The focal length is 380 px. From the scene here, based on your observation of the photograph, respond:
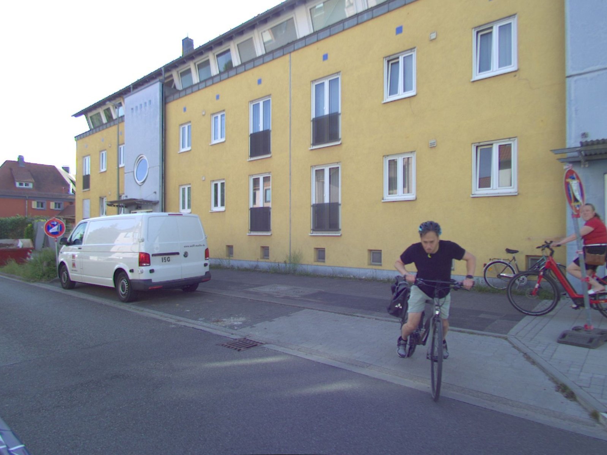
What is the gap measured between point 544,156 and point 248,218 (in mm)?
9536

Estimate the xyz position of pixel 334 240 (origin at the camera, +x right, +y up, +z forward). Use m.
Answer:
(0.95, -0.40, 11.97)

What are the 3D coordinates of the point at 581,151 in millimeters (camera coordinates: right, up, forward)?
(5490, 1472, 7764)

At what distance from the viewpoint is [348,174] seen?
11.7m

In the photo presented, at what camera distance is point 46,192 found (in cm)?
4634

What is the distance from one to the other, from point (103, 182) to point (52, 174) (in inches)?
1338

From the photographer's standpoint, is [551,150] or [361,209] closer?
[551,150]

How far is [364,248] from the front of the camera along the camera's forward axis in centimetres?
1128

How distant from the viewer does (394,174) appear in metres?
11.1

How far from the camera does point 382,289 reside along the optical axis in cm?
903

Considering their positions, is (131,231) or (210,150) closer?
(131,231)

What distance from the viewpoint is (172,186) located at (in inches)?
698

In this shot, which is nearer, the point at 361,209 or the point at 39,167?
the point at 361,209

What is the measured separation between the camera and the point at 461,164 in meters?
9.65

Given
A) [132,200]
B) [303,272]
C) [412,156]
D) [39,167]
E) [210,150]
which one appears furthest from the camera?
[39,167]

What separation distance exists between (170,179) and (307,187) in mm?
8412

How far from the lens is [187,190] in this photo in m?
17.2

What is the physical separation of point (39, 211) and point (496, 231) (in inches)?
2022

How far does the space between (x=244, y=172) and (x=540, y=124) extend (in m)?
9.63

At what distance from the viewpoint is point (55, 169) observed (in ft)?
164

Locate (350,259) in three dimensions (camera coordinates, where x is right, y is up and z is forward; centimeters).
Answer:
(143, -96, 1158)

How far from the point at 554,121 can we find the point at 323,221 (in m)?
6.49

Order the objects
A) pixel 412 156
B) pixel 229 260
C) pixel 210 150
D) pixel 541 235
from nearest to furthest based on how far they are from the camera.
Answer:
pixel 541 235, pixel 412 156, pixel 229 260, pixel 210 150
